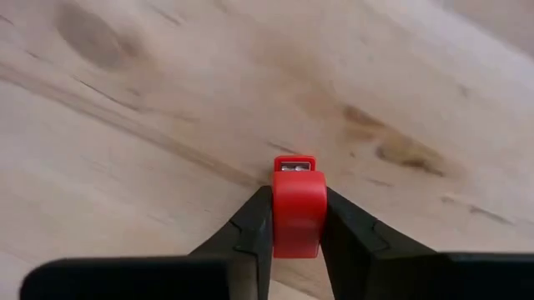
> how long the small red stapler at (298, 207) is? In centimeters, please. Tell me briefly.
around 3.7 centimetres
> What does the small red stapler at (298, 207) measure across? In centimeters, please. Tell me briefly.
Looks like 1.7 centimetres.
